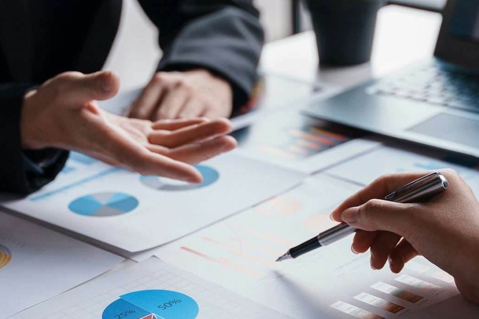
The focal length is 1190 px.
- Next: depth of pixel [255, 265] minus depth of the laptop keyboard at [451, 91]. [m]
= -0.326
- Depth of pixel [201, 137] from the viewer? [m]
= 0.977
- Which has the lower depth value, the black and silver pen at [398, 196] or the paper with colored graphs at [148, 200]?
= black and silver pen
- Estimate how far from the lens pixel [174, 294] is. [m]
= 0.807
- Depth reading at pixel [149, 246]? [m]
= 0.868
